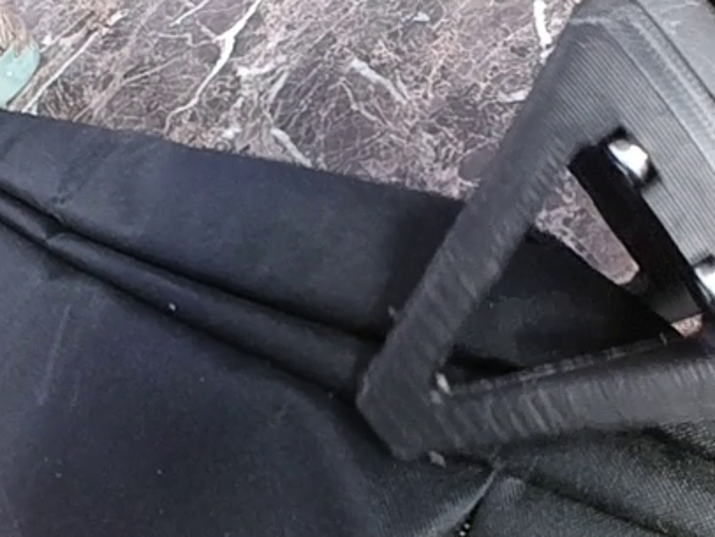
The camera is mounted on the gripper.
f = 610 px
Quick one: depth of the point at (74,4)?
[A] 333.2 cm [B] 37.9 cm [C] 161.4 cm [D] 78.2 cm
B
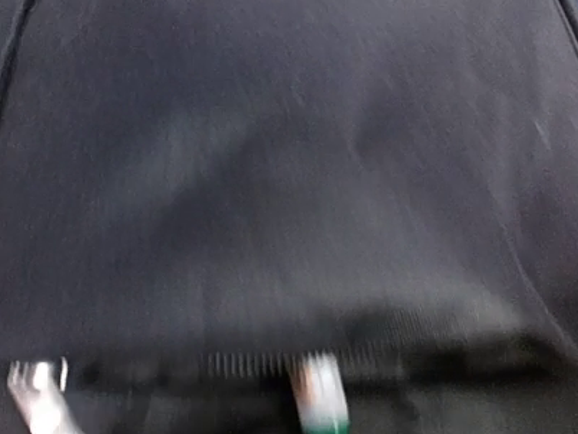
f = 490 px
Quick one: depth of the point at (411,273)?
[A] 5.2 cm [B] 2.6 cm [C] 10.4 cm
C
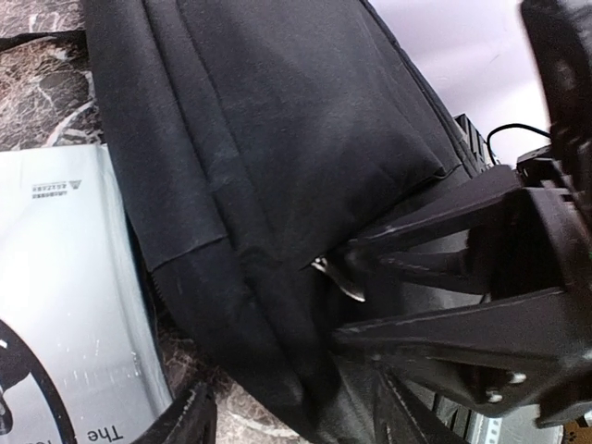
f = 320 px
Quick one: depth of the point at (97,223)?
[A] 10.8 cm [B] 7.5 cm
A
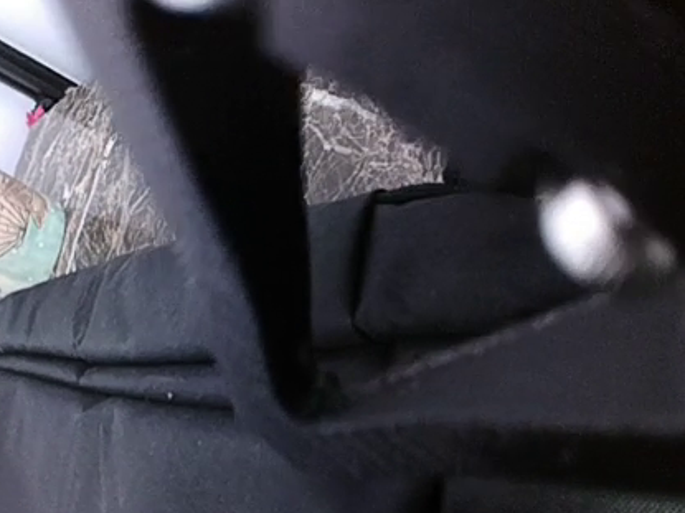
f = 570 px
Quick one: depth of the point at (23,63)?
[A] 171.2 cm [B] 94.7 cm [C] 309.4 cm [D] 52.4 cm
D
